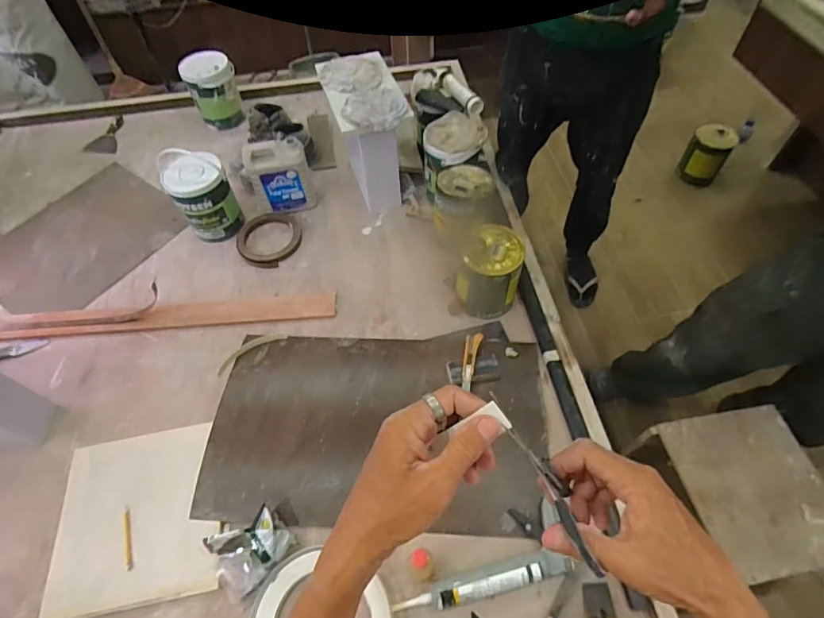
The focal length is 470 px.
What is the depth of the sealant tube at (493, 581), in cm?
90.3
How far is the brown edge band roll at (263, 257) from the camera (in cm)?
143.3
